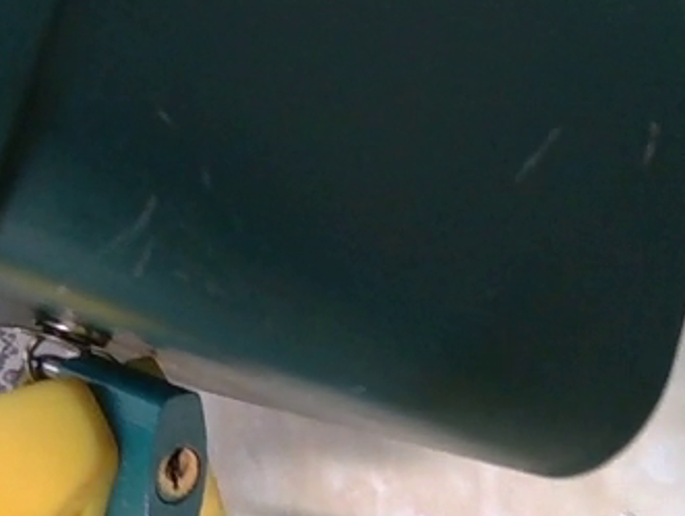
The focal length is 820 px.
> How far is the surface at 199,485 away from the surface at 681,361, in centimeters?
8.4 cm
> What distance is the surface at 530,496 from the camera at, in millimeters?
175 mm
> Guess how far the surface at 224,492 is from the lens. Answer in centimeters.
35.2 cm
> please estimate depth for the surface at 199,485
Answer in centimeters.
11.9 cm
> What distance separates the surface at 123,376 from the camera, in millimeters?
117 mm
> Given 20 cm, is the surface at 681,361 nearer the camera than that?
Yep
